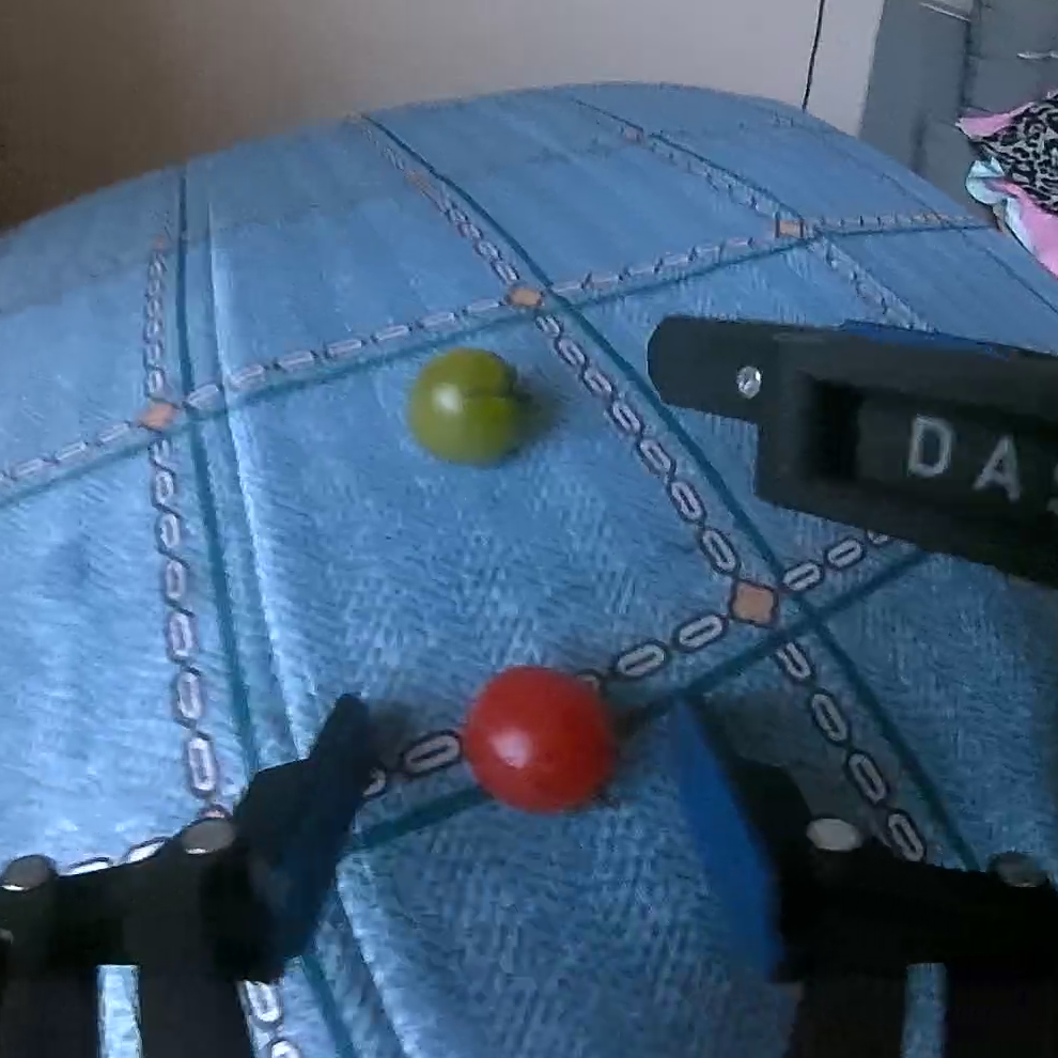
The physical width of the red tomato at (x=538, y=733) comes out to 0.027 m.
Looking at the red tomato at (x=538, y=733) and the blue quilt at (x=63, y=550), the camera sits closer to the red tomato.
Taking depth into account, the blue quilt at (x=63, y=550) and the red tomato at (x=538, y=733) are 0.141 m apart.
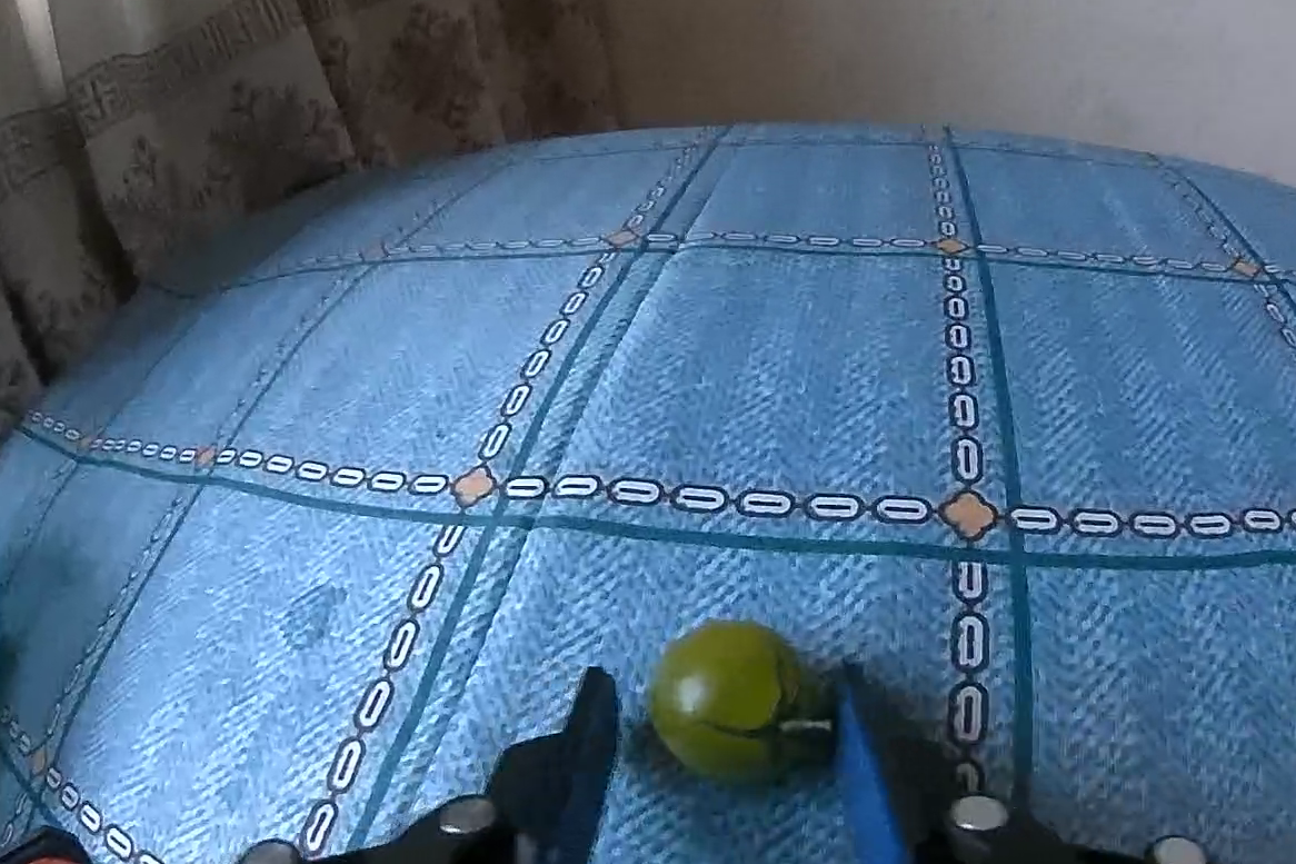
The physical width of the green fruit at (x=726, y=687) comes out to 0.024 m.
